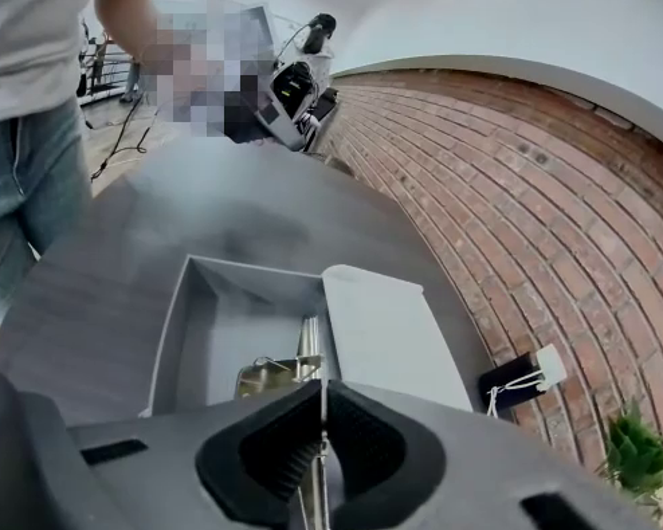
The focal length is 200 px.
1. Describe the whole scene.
A black gripper reaches over an open box with shiny metal items inside, on a dark grey table. A person in a light top and jeans stands at the left, with equipment and cables behind. A brick surface runs along the right side, with a green plant in the lower corner.
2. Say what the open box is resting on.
On the dark grey table.
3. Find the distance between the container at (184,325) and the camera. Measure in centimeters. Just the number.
14.9
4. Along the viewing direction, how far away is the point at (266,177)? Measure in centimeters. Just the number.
43.4
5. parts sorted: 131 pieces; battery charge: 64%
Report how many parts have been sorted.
131 pieces have been sorted.
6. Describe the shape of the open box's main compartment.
It is rectangular, with straight, upright sides.
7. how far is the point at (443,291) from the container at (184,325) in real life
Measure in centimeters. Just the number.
54.3
